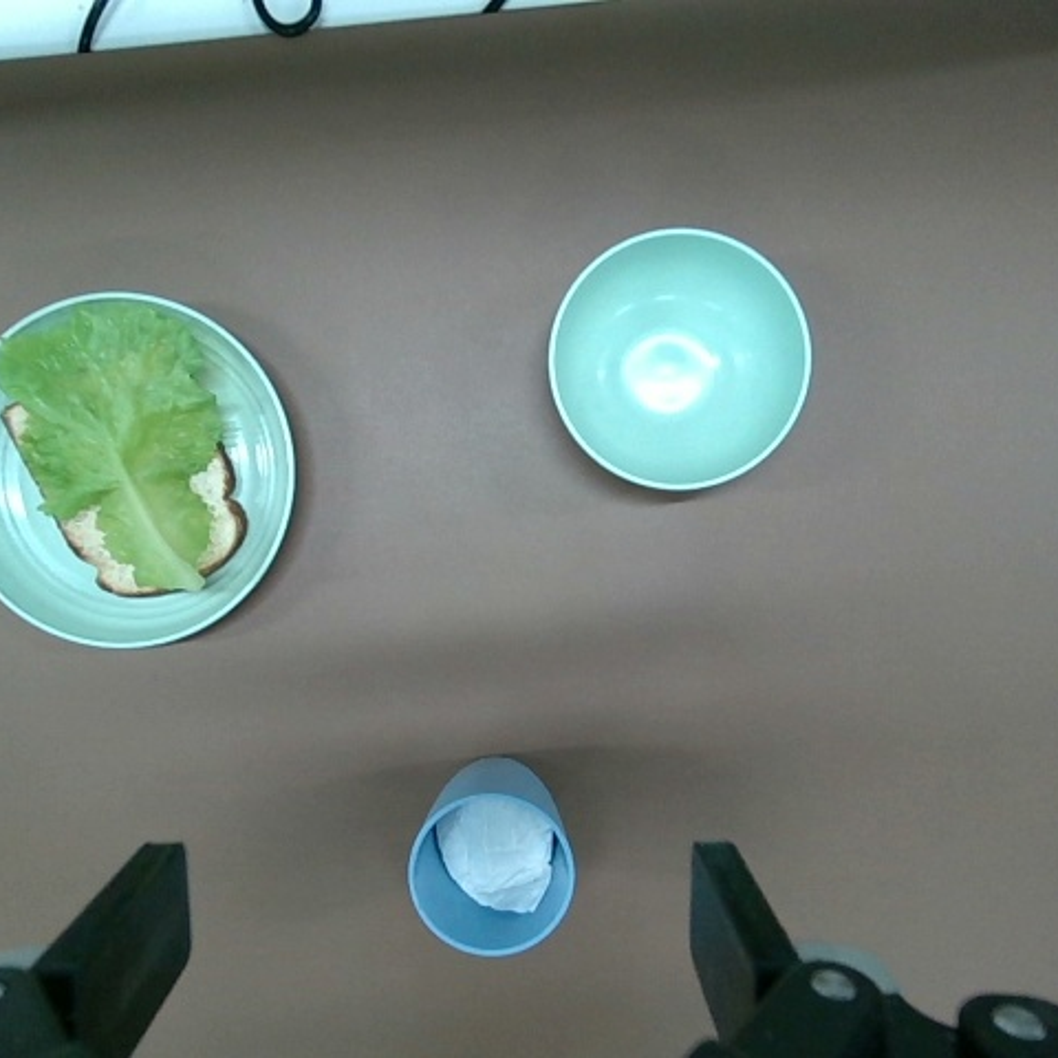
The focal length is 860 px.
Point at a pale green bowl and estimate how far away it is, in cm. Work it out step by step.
Position in the image: (677, 347)
Edge pixels: (549, 360), (810, 360)
Apparent span = 810 - 549 = 261 px
Physical span ~ 13.5 cm
Depth = focal length * physical span / apparent span = 860 * 13.5 / 261 = 44.5 cm
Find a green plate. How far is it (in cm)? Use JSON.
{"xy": [12, 541], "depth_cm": 49.5}
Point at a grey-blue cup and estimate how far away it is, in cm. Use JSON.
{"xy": [481, 931], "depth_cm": 42.4}
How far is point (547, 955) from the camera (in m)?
0.509
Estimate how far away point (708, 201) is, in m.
0.491
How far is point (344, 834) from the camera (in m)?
0.509
